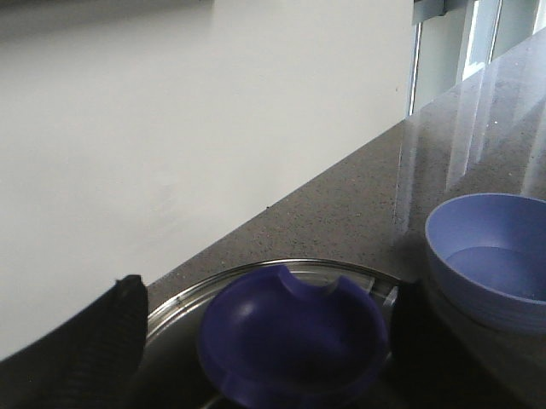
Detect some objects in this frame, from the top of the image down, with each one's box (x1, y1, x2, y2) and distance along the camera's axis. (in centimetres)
- dark blue plastic object: [426, 193, 546, 333], 42.5 cm
- dark metal bowl: [123, 259, 398, 409], 19.2 cm
- dark blue plastic object: [198, 265, 386, 409], 14.1 cm

